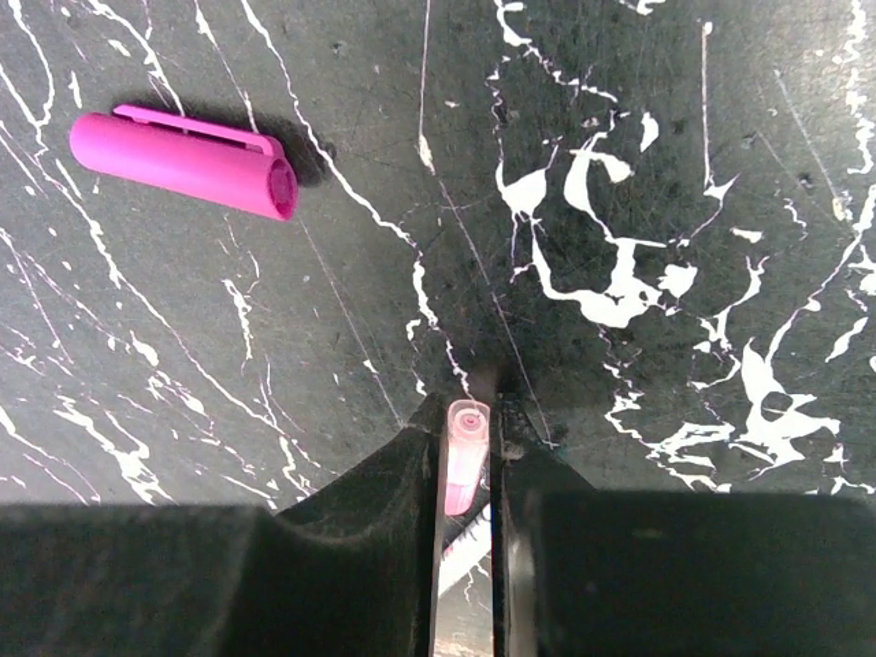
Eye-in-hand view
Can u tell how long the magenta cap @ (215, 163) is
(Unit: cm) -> 4.2
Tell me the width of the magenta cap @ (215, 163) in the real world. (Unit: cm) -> 1.3
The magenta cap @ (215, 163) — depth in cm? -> 10.8
